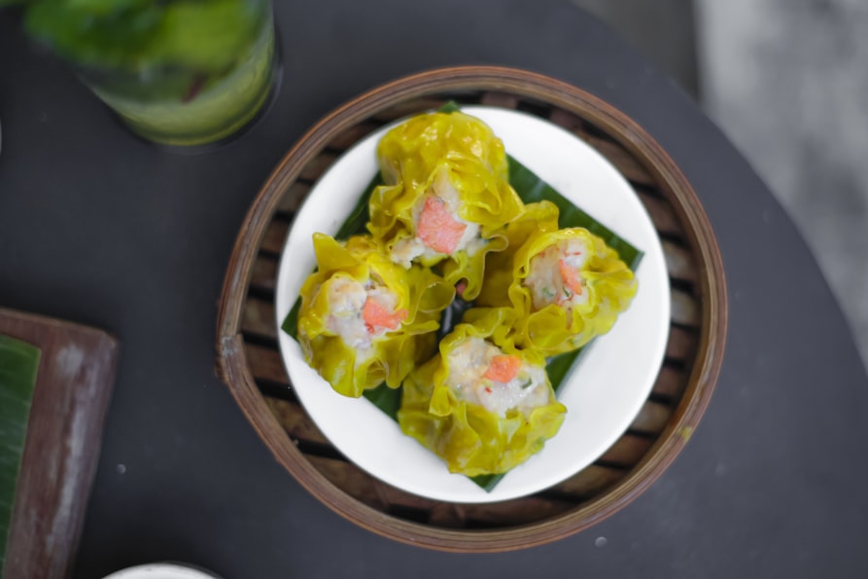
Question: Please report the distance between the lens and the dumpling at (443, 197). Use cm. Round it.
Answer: 35 cm

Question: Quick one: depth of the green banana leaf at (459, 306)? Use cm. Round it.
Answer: 36 cm

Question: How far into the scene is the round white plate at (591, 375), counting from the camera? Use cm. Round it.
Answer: 35 cm

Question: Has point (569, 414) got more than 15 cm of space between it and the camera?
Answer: yep

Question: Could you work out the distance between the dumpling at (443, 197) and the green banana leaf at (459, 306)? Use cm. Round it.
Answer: 4 cm

